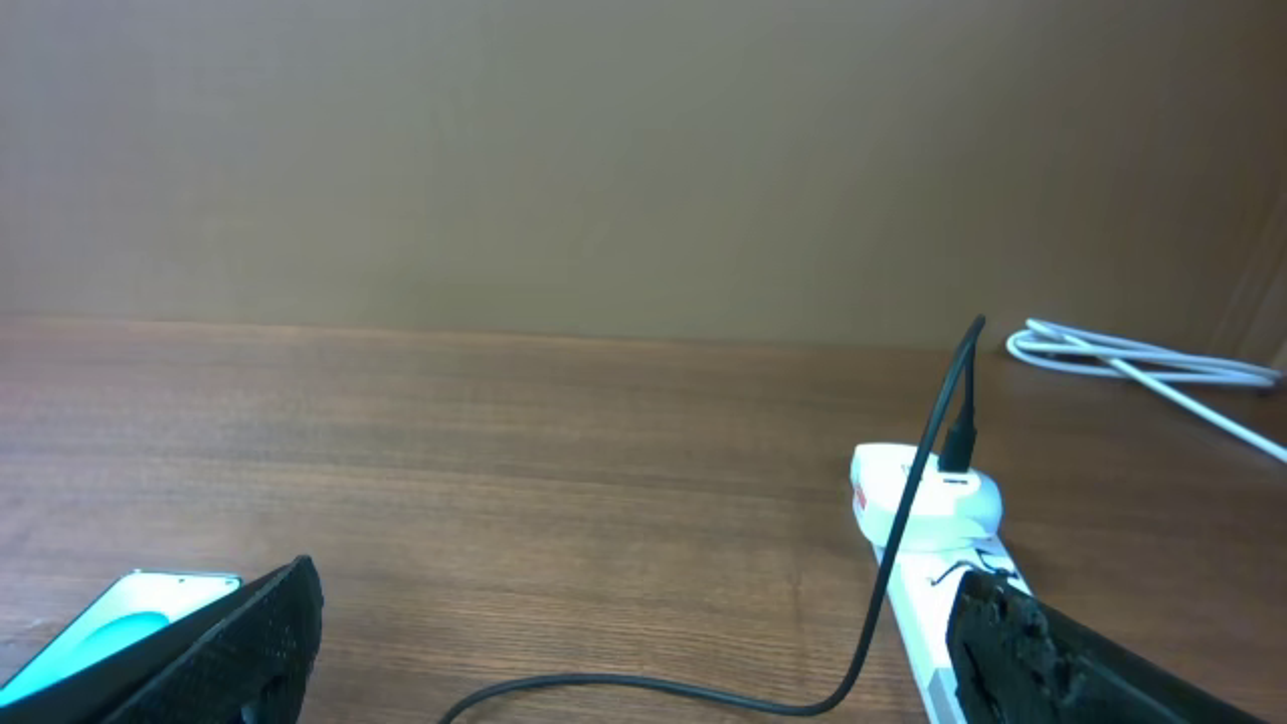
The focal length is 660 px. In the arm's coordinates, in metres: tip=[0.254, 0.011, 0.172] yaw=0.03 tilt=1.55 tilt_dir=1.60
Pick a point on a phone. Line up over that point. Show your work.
Phone: at (149, 600)
Where the gripper would land: below the image
Error right in the image ≈ -0.243 m
Error up in the image ≈ 0.167 m
Image right, in the arm's axes = (cos(yaw), sin(yaw)) = (cos(0.03), sin(0.03)) = (1.000, 0.030)
Image up, in the arm's axes = (-sin(yaw), cos(yaw)) = (-0.030, 1.000)
Move = error right × image right + error up × image up = -0.243 × (1.000, 0.030) + 0.167 × (-0.030, 1.000) = (-0.248, 0.160) m
New position = tip + move = (0.254, 0.011) + (-0.248, 0.160) = (0.006, 0.171) m
Distance to move = √((-0.248)² + 0.160²) = 0.295 m
Lined up before the move (within 0.02 m)? 0.295 ≥ 0.02, so no
